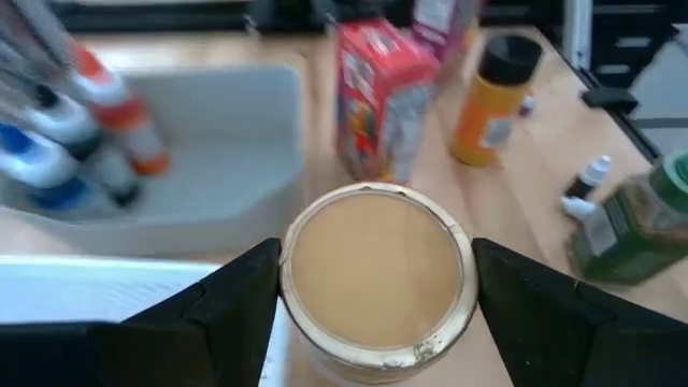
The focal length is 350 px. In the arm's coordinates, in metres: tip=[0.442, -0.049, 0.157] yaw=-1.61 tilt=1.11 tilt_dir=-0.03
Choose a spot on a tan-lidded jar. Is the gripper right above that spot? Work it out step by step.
Tan-lidded jar: at (375, 273)
Where the gripper would land: (379, 257)
Offset right in the picture ≈ -0.002 m
Offset up in the picture ≈ -0.008 m
Picture right, in the arm's axes = (cos(yaw), sin(yaw)) = (cos(-1.61), sin(-1.61)) = (-0.039, -0.999)
Picture up, in the arm's axes = (-sin(yaw), cos(yaw)) = (0.999, -0.039)
Move = offset right × picture right + offset up × picture up = -0.002 × (-0.039, -0.999) + (-0.008) × (0.999, -0.039) = (-0.008, 0.002) m
Goal = tip + move = (0.442, -0.049) + (-0.008, 0.002) = (0.434, -0.047) m
Distance to move = √((-0.008)² + 0.002²) = 0.008 m
Lined up (within 0.02 m)? 0.008 < 0.02, so yes
